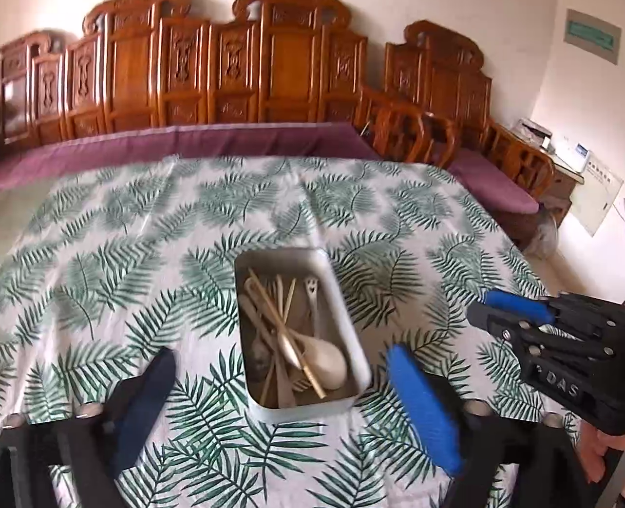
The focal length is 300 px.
Prompt: Does the camera see the spot at (243, 383) from a shorter distance than the palm-leaf cloth at (90, 277)? (yes/no)
Response: Yes

Prompt: Does the camera see the utensils at (318, 359) from a shorter distance than the spot at (480, 132)? (yes/no)
Response: Yes

Prompt: Does the camera see the spot at (513, 127) from a shorter distance than the spot at (274, 358)? (yes/no)
Response: No

Prompt: Does the camera see the spot at (73, 105) from a shorter distance than the spot at (119, 365)? (yes/no)
Response: No

